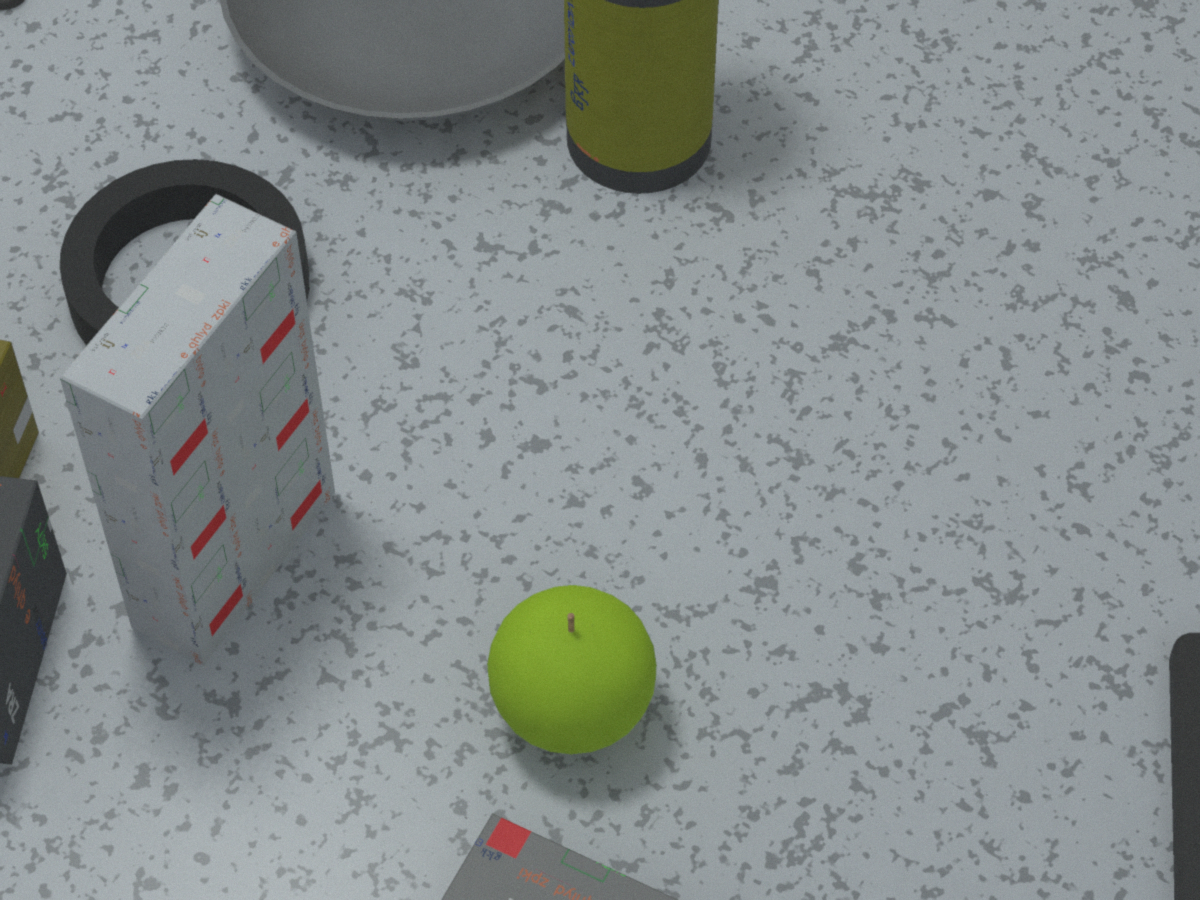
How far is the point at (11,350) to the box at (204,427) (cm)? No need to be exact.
14 cm
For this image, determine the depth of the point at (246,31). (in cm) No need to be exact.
121 cm
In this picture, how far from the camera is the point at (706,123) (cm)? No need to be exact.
118 cm
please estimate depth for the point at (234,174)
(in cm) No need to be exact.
117 cm
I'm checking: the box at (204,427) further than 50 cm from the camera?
yes
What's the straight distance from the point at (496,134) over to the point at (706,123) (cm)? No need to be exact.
10 cm
